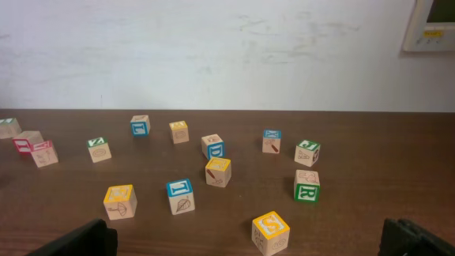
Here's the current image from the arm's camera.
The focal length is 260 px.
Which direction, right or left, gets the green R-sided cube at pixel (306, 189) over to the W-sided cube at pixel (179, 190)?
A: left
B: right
A
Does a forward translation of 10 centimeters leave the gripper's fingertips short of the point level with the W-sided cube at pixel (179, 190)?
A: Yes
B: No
A
